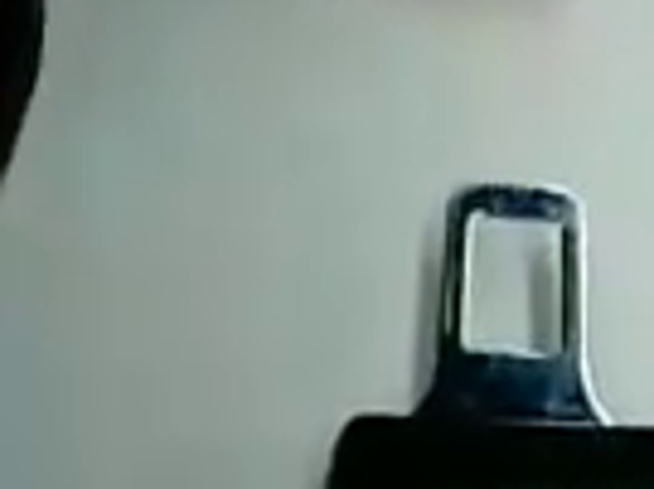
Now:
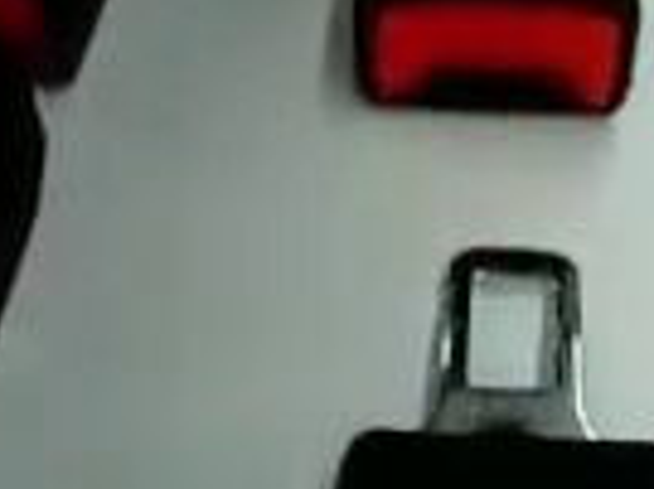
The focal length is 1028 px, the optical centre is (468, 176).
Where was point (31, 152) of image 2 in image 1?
[33, 17]
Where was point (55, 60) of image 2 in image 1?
out of view
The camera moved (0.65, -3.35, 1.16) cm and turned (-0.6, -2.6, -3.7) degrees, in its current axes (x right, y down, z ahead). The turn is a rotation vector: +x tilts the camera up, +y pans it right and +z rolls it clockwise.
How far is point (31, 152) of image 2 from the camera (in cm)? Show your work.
In image 1: (33, 17)
Lens distortion: too large to triangulate
Depth ≈ 17.8 cm
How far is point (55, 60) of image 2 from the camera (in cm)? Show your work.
In image 1: out of view, so can't triangulate
Depth ≈ 18.9 cm
